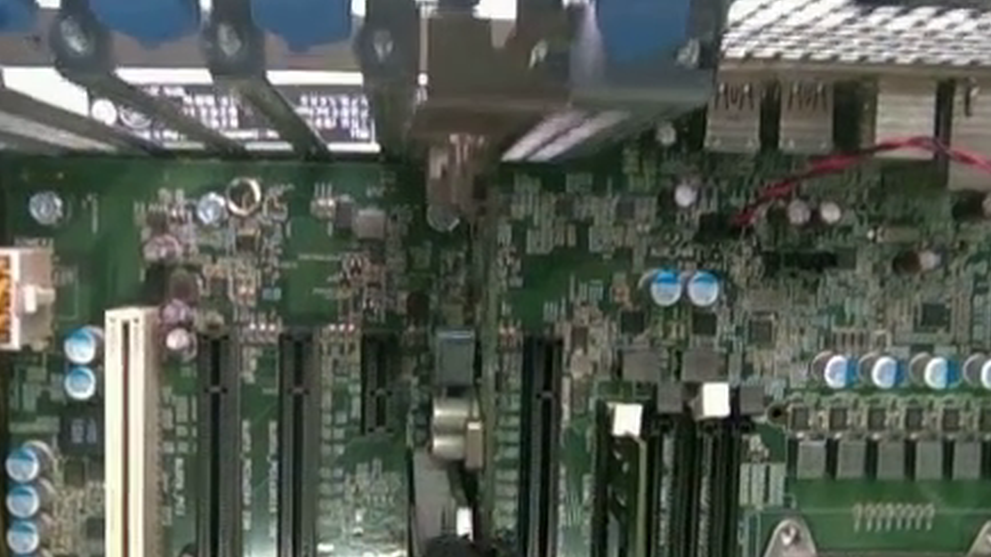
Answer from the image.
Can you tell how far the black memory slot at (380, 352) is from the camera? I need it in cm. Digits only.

22.5

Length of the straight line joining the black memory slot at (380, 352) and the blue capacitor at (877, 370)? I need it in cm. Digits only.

12.6

